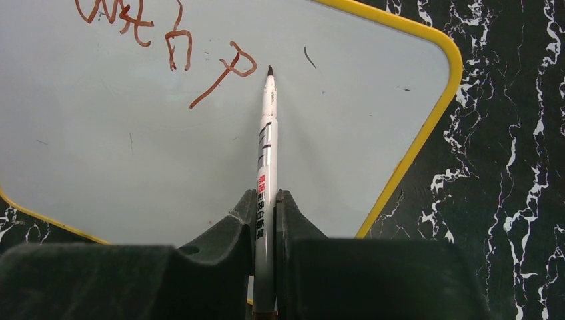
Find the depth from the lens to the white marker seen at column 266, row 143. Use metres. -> ~0.145 metres
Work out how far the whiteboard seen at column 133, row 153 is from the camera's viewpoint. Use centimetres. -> ~22.6 centimetres
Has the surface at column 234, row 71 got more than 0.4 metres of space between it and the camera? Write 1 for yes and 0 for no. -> 0
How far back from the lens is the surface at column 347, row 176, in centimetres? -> ~19.3 centimetres
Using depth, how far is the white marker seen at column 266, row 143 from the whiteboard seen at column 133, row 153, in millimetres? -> ~136 millimetres
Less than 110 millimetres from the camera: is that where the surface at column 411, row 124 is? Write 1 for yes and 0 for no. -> 0
